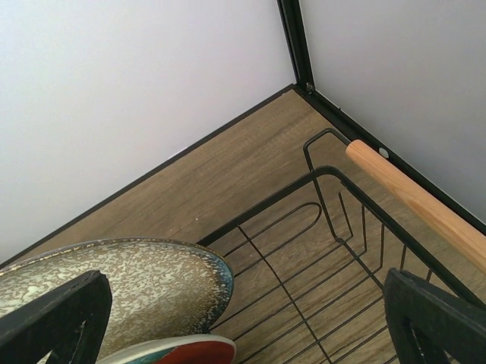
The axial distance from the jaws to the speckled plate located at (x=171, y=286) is 6.3in.
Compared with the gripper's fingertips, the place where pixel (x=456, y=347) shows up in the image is lower.
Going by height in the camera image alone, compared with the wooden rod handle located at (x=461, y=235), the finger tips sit lower.
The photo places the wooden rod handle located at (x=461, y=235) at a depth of 7.7in.
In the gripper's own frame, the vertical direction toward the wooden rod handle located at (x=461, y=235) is down.
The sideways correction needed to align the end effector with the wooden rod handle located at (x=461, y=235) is 5.7in to the right.
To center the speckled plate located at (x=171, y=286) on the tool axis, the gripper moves 3.0in to the left and 6.2in down.
